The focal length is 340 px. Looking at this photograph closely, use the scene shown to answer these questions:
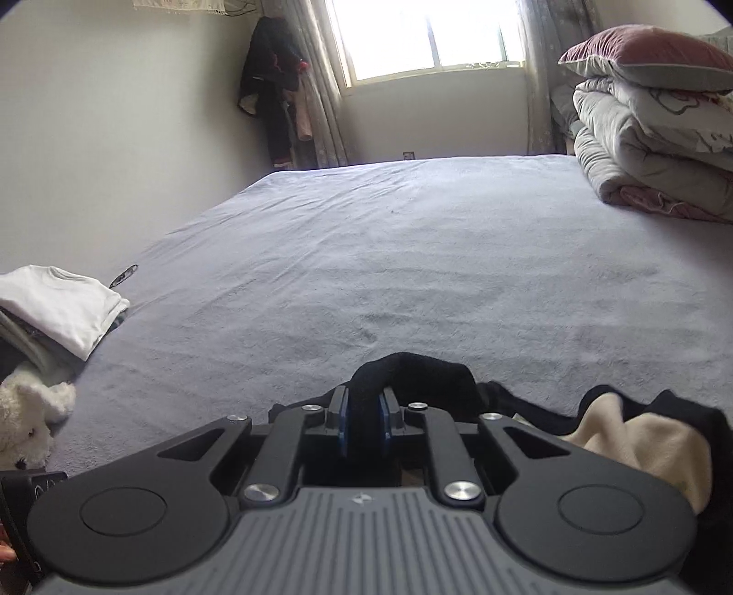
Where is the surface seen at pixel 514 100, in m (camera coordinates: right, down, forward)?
(1.036, -1.429, 1.828)

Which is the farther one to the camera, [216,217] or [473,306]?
[216,217]

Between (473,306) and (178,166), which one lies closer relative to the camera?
(473,306)

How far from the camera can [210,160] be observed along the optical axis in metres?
1.950

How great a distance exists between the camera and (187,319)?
52.0 centimetres

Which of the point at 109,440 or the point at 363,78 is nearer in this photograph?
the point at 109,440

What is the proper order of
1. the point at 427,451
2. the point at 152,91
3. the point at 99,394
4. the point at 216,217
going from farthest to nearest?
1. the point at 152,91
2. the point at 216,217
3. the point at 99,394
4. the point at 427,451

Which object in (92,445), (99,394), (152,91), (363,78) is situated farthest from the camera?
(363,78)

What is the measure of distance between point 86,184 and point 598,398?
1990 millimetres

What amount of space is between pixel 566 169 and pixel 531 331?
93.2 cm

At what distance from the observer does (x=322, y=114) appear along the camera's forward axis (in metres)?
2.182

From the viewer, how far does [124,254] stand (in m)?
1.494

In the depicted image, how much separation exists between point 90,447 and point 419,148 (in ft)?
8.296

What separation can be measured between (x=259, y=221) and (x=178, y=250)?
26.7cm

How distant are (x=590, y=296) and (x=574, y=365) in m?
0.136

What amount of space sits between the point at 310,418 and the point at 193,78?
8.013ft

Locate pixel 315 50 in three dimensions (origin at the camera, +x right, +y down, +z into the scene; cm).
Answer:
(-34.1, -189.0, 193.3)

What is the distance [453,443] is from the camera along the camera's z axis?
74 millimetres

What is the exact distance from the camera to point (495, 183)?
867 millimetres

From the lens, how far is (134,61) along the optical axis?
122.7 centimetres

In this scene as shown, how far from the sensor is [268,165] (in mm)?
2459

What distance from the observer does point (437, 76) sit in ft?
6.355

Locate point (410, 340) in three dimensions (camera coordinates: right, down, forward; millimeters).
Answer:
(52, 33, 371)
